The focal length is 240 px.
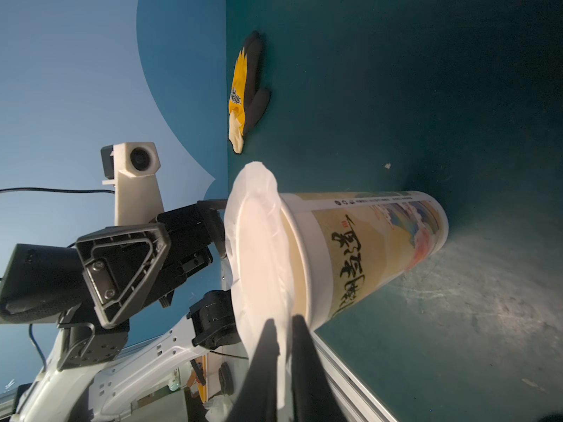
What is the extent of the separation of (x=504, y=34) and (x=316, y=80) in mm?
206

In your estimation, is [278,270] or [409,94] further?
[409,94]

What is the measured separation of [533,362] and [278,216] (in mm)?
222

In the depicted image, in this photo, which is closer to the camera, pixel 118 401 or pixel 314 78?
pixel 314 78

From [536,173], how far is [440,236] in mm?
71

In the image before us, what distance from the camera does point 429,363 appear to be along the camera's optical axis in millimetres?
239

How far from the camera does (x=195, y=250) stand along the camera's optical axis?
0.239 m

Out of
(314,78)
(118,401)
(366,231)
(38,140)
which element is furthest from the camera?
(38,140)

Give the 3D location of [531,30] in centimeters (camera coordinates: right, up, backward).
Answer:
(17.1, 11.6, -16.3)

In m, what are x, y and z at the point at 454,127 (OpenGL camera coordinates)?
(0.148, 0.067, -0.204)

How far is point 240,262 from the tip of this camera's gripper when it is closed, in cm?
4.6

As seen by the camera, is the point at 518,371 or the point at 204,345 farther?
the point at 204,345

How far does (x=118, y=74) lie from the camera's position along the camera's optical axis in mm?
526

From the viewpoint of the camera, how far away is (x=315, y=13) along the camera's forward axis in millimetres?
331

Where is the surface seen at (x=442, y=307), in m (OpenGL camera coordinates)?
(0.149, -0.083, -0.224)

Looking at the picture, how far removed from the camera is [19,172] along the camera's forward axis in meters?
0.496

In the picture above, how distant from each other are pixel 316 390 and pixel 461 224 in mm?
206

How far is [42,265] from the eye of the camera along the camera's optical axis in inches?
8.38

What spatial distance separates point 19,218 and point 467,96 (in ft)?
2.654

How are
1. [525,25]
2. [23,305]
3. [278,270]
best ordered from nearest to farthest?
1. [278,270]
2. [525,25]
3. [23,305]

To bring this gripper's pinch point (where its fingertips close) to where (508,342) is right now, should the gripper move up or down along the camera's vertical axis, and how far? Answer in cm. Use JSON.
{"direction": "down", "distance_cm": 4.6}

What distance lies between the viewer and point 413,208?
18.4 cm

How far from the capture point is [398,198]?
188mm

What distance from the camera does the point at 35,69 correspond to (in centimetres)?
46.6

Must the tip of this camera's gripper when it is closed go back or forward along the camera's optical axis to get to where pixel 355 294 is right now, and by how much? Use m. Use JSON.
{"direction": "forward", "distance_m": 0.035}

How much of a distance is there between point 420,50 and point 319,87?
0.451ft

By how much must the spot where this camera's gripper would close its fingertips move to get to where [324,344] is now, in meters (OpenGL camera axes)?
(0.062, -0.141, -0.271)
